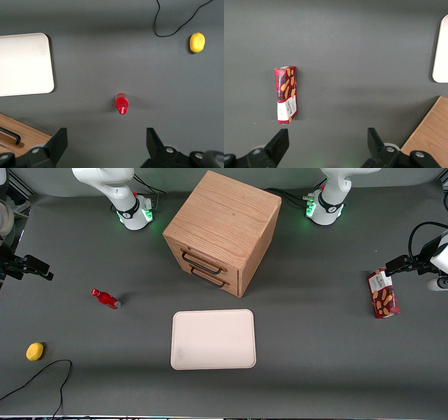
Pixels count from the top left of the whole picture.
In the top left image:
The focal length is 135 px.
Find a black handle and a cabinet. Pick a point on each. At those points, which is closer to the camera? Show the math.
Black handle: at (10, 134), depth ≈ 50.7 cm
Cabinet: at (21, 134), depth ≈ 56.9 cm
Comparison: 50.7 < 56.9
Closer to the camera: black handle
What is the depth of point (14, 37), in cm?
59.5
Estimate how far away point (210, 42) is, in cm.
58.9
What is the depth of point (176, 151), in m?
0.095
